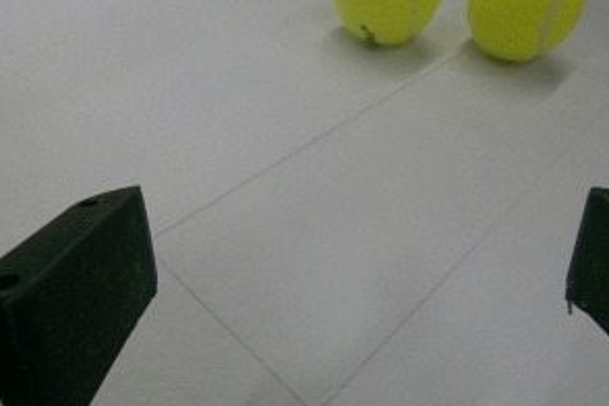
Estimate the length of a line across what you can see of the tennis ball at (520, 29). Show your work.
True size ≈ 5.4 cm
Endpoints: (473, 29), (570, 29)
Apparent size = 570 - 473 = 97 px
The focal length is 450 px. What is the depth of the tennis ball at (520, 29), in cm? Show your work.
Distance = focal length · true size / apparent size = 450 · 5.4 / 97 = 25.1 cm
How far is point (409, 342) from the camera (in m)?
0.154
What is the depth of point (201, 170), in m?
0.196
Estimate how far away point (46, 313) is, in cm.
6.3
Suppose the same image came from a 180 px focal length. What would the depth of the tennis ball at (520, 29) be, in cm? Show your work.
Distance = focal length · true size / apparent size = 180 · 5.4 / 97 = 10.0 cm
